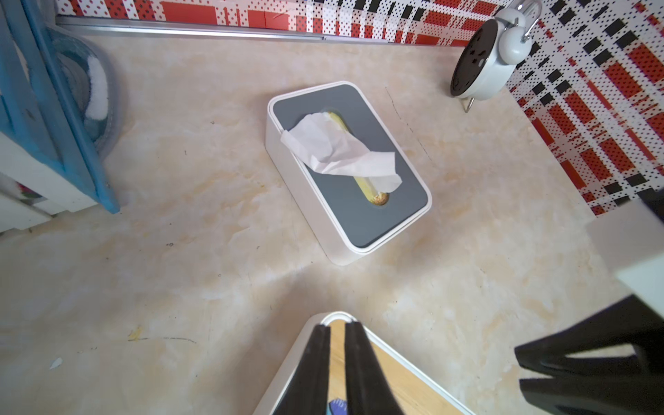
Question: Relative to the gripper, where exactly is the white tissue at x=326, y=147: left/right, above/below, ahead/behind?
A: left: 9 mm / up: 32 mm / forward: 166 mm
B: left: 9 mm / down: 32 mm / forward: 166 mm
Answer: A

Question: Right or left: which way to slide the gripper toward the smooth grey lid?
A: right
B: left
Answer: A

Question: how far in front of the tool tip is the smooth grey lid, along the approach
A: 32 mm
B: 66 mm
C: 133 mm
Answer: C

